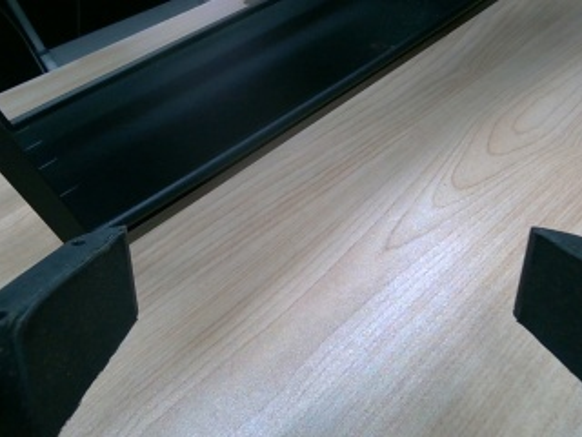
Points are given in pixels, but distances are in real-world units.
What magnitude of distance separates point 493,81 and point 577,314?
311 mm

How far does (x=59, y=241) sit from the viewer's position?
0.929ft

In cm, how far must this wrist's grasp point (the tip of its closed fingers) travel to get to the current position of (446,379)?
9.7

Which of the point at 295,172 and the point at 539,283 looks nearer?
the point at 539,283

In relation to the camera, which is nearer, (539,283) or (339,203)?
(539,283)

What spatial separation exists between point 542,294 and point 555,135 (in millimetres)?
232

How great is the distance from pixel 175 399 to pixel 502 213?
19.9 centimetres

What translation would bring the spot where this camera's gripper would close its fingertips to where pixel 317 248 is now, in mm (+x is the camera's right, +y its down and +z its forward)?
(7, 11, 120)

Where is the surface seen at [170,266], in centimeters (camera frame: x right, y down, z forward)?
(-7.5, 3.0, 24.3)

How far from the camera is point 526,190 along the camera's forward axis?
236 millimetres

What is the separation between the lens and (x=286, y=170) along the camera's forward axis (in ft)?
0.970

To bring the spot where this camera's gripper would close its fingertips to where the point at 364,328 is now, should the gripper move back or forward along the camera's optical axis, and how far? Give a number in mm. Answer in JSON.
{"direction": "forward", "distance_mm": 76}

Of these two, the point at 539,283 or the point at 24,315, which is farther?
the point at 539,283

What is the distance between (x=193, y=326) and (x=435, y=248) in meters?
0.137

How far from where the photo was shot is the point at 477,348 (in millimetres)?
171

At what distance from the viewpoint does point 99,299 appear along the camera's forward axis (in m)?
0.078

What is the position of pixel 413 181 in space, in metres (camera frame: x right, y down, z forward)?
(0.080, -0.024, 0.260)

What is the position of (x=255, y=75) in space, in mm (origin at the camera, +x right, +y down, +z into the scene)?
(-36, -146, 401)

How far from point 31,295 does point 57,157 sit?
0.347 metres

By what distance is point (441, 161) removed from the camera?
27.1cm

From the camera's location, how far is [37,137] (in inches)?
15.48

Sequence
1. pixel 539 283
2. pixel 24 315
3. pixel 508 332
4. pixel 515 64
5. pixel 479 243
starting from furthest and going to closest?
pixel 515 64 > pixel 479 243 > pixel 508 332 > pixel 539 283 > pixel 24 315

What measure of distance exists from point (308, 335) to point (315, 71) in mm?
273

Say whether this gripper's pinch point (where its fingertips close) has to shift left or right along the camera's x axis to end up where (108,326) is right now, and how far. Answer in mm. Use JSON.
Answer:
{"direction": "left", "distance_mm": 46}

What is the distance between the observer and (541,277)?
87 mm

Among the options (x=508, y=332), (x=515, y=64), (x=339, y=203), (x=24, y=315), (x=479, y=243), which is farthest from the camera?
(x=515, y=64)

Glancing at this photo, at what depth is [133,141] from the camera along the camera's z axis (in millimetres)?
350
